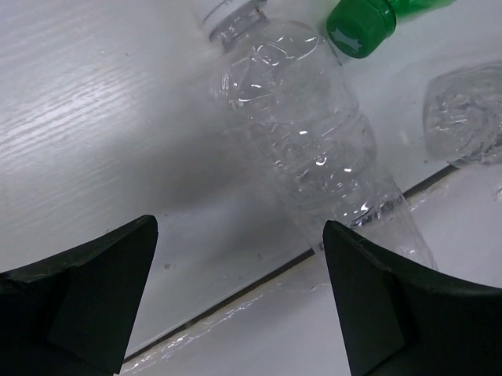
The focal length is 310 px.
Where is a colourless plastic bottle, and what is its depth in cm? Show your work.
Position in the image: (299, 123)
Edge pixels: (258, 164), (360, 112)
Apparent size = √((360 - 258)² + (164 - 112)²) = 114 px
Real size ≈ 8.0 cm
Depth = focal length · real size / apparent size = 310 · 8.0 / 114 = 21.8 cm
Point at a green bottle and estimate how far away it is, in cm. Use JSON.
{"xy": [359, 23], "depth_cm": 15.6}
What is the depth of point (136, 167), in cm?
17.8
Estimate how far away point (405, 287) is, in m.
0.069
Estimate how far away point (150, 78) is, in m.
0.168
